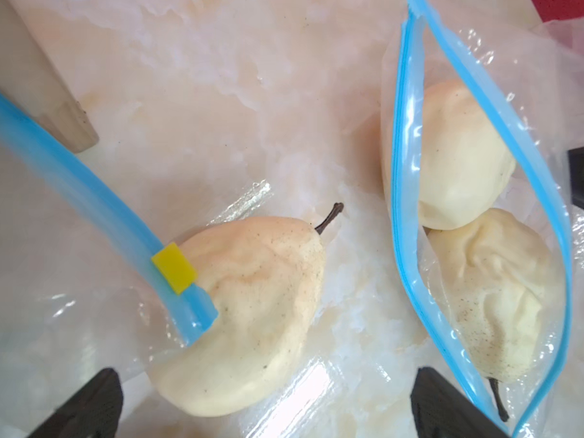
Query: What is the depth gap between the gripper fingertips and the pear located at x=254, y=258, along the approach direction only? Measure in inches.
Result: 2.1 inches
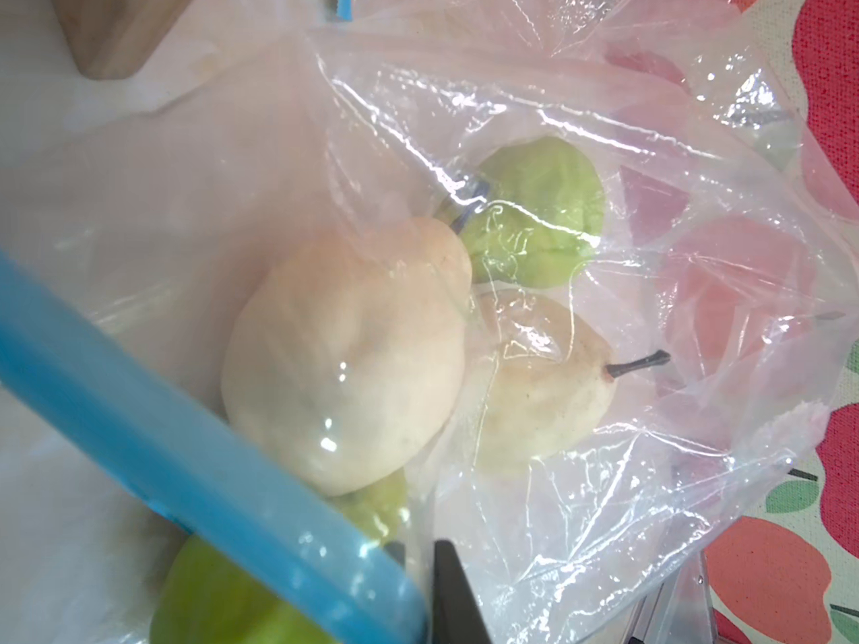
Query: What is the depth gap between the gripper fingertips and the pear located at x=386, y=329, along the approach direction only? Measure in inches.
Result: 1.8 inches
